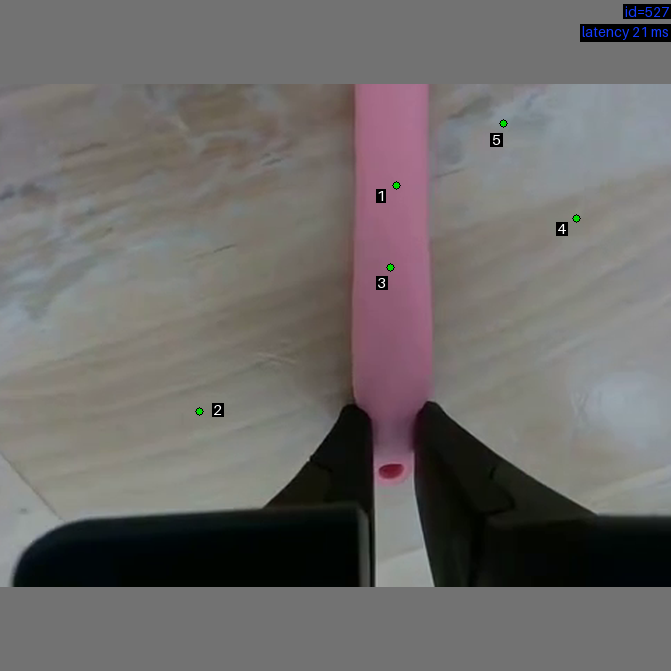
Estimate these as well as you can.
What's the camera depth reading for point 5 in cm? Roughly 9.2 cm.
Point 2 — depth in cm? 10.8 cm or so.
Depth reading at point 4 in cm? It's 9.9 cm away.
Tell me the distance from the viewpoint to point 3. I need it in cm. Close to 9.2 cm.
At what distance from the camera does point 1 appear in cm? Approximately 8.9 cm.
